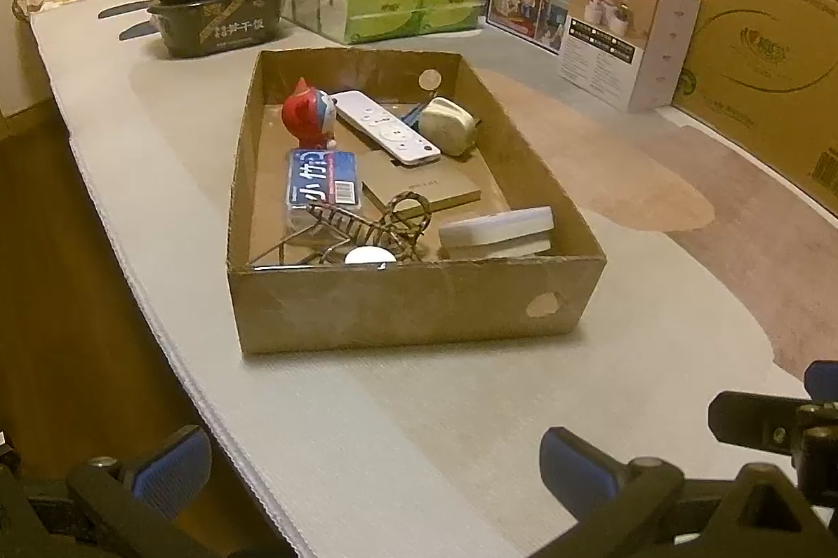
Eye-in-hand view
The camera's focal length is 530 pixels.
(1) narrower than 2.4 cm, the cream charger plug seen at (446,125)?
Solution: No.
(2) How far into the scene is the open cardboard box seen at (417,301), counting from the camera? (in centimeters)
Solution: Measured from the camera, the open cardboard box seen at (417,301) is 28.3 cm away.
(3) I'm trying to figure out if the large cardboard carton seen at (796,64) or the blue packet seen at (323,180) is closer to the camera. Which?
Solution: Of the large cardboard carton seen at (796,64) and the blue packet seen at (323,180), the one in front from the camera's view is the blue packet.
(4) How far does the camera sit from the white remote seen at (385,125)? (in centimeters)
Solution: The white remote seen at (385,125) lies at roughly 46.3 cm from the camera.
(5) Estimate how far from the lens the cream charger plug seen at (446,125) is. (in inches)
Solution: Seen from the camera, the cream charger plug seen at (446,125) lies at a depth of 17.5 in.
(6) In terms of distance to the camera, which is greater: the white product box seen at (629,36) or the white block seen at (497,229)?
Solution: Of the white product box seen at (629,36) and the white block seen at (497,229), the camera is farther from the white product box.
